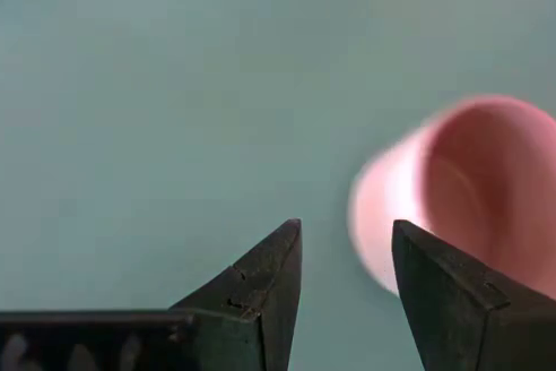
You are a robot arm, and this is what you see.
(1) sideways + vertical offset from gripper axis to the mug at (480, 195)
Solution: Right by 97 mm, then down by 40 mm.
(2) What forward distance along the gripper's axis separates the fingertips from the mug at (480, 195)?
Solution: Approx. 121 mm.
